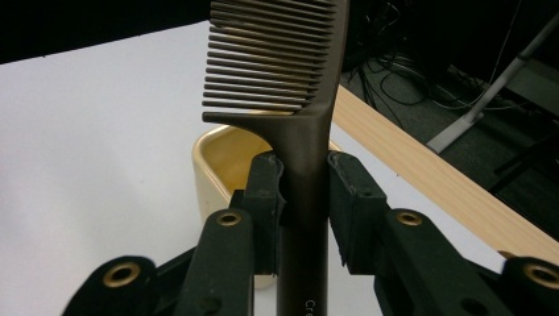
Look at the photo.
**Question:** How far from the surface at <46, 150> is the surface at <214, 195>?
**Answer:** 22.9cm

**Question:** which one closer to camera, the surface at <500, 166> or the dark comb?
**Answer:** the dark comb

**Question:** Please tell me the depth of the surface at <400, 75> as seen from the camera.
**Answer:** 167.1cm

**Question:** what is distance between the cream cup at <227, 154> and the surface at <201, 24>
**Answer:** 36.9cm

